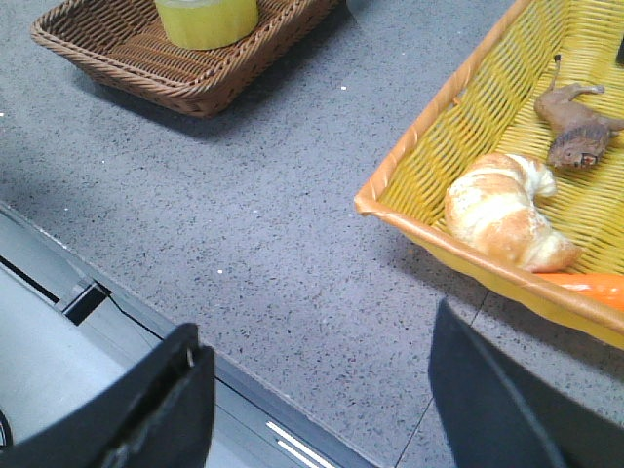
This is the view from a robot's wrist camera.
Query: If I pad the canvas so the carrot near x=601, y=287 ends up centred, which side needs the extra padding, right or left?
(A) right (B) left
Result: A
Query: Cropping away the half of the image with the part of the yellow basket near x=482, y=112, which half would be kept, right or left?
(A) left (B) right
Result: A
